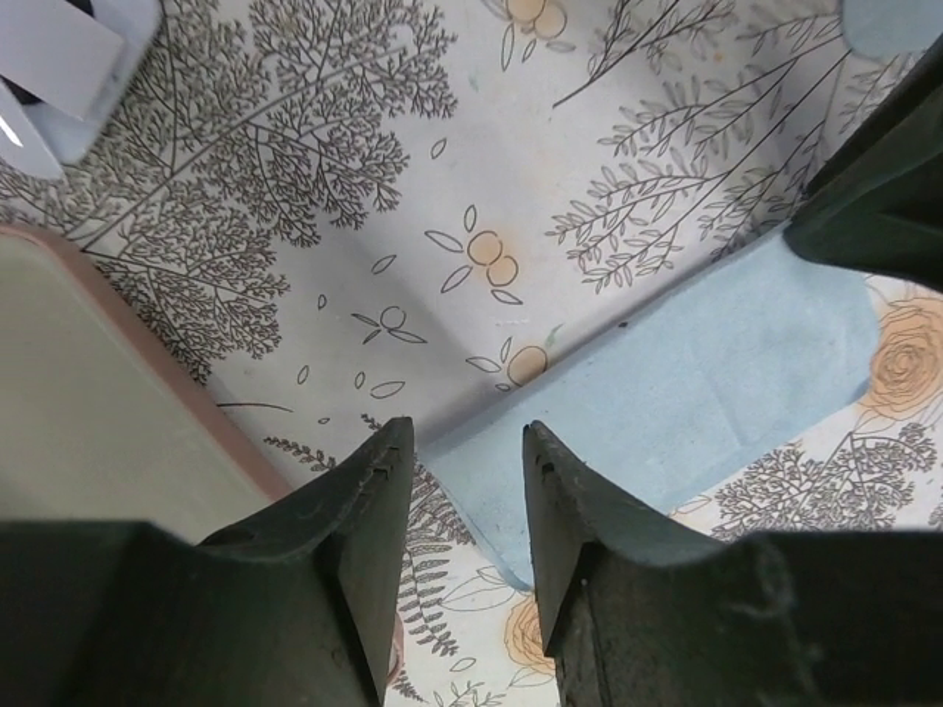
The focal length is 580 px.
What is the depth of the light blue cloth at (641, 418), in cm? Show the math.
Physical span ~ 14.5 cm
Endpoints: (468, 522), (863, 285)
Span in the image = sqrt((863 - 468)**2 + (522 - 285)**2) = 461 px
Distance = focal length * physical span / span in the image = 580 * 14.5 / 461 = 18.2 cm
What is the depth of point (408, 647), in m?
0.193
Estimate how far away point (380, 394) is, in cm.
16.5
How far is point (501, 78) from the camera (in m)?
0.144
